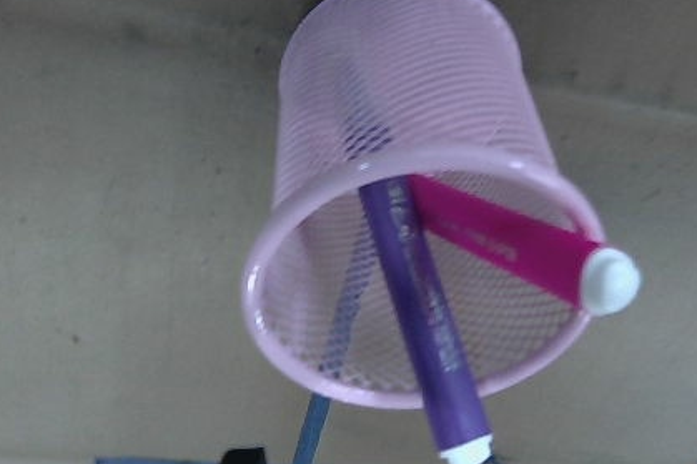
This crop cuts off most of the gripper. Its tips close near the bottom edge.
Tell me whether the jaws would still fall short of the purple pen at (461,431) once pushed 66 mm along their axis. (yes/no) no
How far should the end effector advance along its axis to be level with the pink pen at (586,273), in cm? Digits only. 0.7
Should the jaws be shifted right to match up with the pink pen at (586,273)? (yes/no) yes
